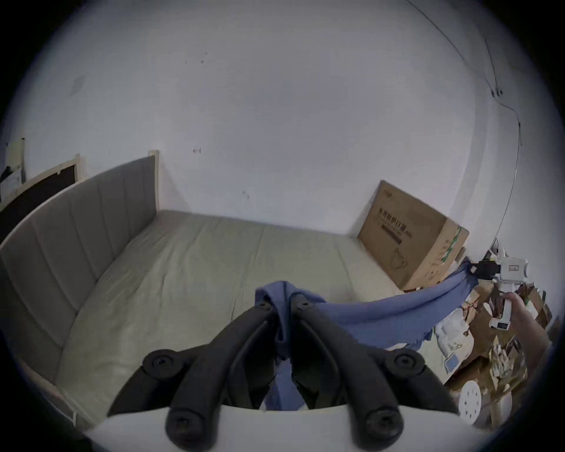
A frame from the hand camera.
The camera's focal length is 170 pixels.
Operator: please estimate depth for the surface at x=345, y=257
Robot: 96.9 centimeters
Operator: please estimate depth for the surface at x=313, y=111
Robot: 79.6 centimeters
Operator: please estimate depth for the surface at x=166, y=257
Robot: 59.6 centimeters
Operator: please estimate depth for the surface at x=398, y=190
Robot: 93.0 centimeters
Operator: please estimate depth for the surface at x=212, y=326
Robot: 41.9 centimeters
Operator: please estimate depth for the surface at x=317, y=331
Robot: 6.7 centimeters
